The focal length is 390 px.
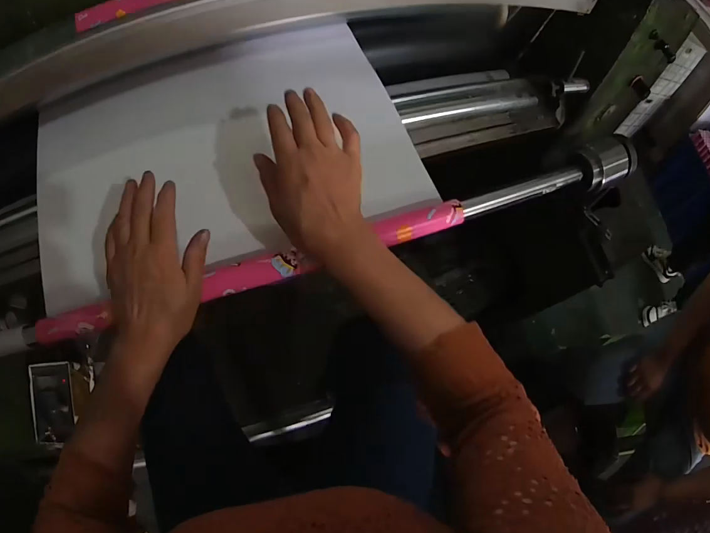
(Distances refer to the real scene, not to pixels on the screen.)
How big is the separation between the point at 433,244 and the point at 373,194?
45.9 centimetres

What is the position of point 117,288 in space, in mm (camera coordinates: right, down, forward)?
(-203, 22, 285)

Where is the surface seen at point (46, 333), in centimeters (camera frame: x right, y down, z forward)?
(-31.1, 7.6, 29.7)

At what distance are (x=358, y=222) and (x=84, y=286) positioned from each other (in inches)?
11.62

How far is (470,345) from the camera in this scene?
32.8cm

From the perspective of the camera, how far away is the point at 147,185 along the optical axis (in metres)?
0.309

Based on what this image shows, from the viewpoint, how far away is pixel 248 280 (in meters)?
0.349

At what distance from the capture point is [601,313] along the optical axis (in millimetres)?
1305

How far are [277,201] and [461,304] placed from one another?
0.702 m

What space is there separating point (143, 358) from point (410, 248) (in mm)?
661

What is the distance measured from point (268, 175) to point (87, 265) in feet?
0.742

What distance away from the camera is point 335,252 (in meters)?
0.316

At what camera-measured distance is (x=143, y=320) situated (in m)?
0.283

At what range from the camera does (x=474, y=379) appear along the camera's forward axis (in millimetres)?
303

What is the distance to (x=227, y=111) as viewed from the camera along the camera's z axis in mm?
412

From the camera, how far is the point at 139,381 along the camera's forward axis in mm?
275

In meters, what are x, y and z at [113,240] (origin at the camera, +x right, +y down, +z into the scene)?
(-0.215, -0.022, 0.296)

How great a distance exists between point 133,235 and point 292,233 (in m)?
0.140
